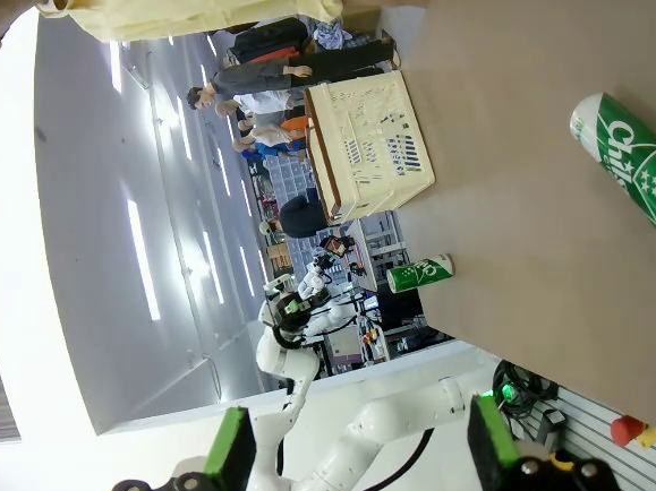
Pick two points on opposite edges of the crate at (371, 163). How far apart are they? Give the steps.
Actual size ≈ 21.7 cm
Opposite edges: (312, 158), (419, 131)
Size in pixels = √((419 - 312)² + (158 - 131)²) = 110 px
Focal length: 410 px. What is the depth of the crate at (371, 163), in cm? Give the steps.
Distance from the camera = focal length · actual size / size in pixels = 410 · 21.7 / 110 = 80.9 cm
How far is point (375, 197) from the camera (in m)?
0.766
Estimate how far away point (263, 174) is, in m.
5.561
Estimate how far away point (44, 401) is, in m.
2.036
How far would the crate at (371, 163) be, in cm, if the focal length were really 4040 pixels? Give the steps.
Distance from the camera = focal length · actual size / size in pixels = 4040 · 21.7 / 110 = 797.0 cm
